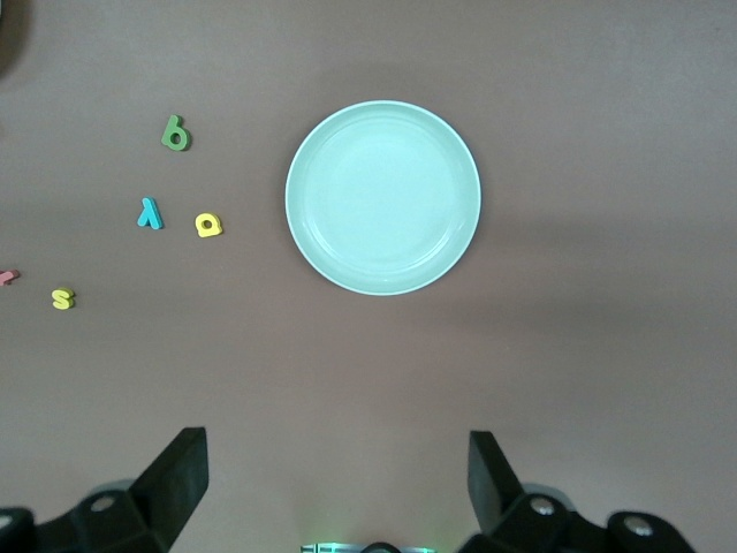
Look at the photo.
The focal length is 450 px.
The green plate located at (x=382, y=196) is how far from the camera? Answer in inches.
18.6 in.

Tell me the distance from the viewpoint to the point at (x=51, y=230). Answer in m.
0.496 m.

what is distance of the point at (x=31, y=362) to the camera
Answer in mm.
552 mm.

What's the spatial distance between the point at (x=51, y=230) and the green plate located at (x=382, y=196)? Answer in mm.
375 mm.

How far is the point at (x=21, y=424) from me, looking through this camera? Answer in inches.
22.9 in.

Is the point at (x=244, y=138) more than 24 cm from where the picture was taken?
Yes.

